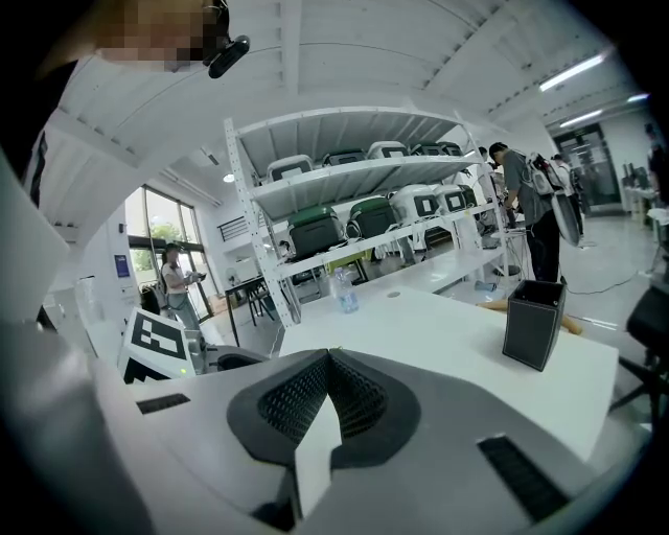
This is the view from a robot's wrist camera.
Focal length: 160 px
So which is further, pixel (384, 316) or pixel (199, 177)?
pixel (199, 177)

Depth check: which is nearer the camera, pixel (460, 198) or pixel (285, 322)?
pixel (285, 322)

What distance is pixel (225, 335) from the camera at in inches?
~88.2 in

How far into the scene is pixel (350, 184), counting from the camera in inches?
~40.6 in

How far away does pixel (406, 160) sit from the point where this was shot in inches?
~31.1 in

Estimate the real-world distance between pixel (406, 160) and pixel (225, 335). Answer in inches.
~124.6 in

